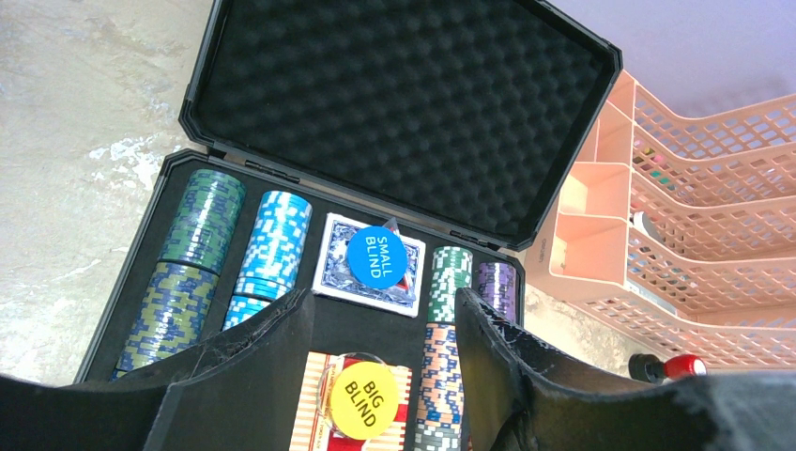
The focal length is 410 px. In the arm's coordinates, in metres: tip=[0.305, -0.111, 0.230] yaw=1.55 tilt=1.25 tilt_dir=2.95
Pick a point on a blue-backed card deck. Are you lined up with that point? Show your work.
Blue-backed card deck: at (335, 284)
Spot straight below the gripper: (271, 347)
Offset right in the picture ≈ 0.031 m
Offset up in the picture ≈ 0.043 m
Picture right, in the arm's axes = (cos(yaw), sin(yaw)) = (cos(1.55), sin(1.55)) = (0.021, 1.000)
Picture up, in the arm's axes = (-sin(yaw), cos(yaw)) = (-1.000, 0.021)
Move = offset right × picture right + offset up × picture up = 0.031 × (0.021, 1.000) + 0.043 × (-1.000, 0.021) = (-0.042, 0.032) m
New position = tip + move = (0.305, -0.111) + (-0.042, 0.032) = (0.263, -0.079) m
Length of the move = √((-0.042)² + 0.032²) = 0.053 m
Lined up (within 0.02 m)? 0.053 ≥ 0.02, so no
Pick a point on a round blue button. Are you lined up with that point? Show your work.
Round blue button: at (376, 251)
Spot straight below the gripper: (271, 347)
Offset right in the picture ≈ 0.057 m
Offset up in the picture ≈ 0.068 m
Picture right, in the arm's axes = (cos(yaw), sin(yaw)) = (cos(1.55), sin(1.55)) = (0.021, 1.000)
Picture up, in the arm's axes = (-sin(yaw), cos(yaw)) = (-1.000, 0.021)
Move = offset right × picture right + offset up × picture up = 0.057 × (0.021, 1.000) + 0.068 × (-1.000, 0.021) = (-0.067, 0.058) m
New position = tip + move = (0.305, -0.111) + (-0.067, 0.058) = (0.238, -0.053) m
Length of the move = √((-0.067)² + 0.058²) = 0.089 m
Lined up (within 0.02 m)? 0.089 ≥ 0.02, so no
